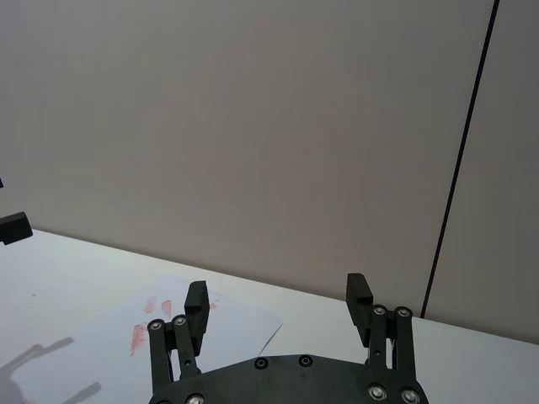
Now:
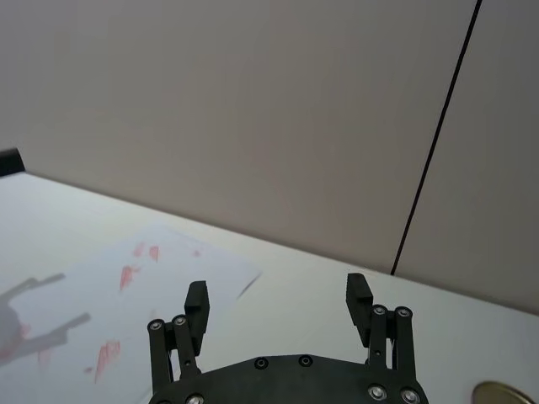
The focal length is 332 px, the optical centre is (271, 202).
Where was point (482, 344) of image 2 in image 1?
out of view
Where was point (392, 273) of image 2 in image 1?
[421, 316]
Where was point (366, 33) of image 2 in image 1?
[375, 71]
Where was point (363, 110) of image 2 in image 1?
[377, 147]
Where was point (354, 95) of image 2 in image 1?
[367, 132]
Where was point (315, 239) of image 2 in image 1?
[336, 282]
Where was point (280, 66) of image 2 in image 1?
[290, 108]
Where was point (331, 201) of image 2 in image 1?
[351, 242]
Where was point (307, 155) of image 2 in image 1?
[323, 195]
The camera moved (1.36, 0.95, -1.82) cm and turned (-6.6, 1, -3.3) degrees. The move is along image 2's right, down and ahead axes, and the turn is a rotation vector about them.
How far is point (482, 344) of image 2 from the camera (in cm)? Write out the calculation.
Match in image 1: out of view, so can't triangulate
Estimated depth ~ 39.7 cm
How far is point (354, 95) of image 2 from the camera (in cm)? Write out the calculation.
Match in image 1: (367, 132)
Lens distortion: small
With the camera's turn undone = (367, 132) rotated by (6.6, -1, 3.3) degrees = (369, 97)
Disparity in x = 369 - 354 = 15 px
Pixels from centre = 369 - 271 = 98 px
Depth = (focal length * move right - pixels from centre * move ahead) / disparity = (332 * 1.36 - 98 * (-1.82)) / 15 = (451.52 - (-178.36)) / 15 = 629.88 / 15 = 42.0 cm
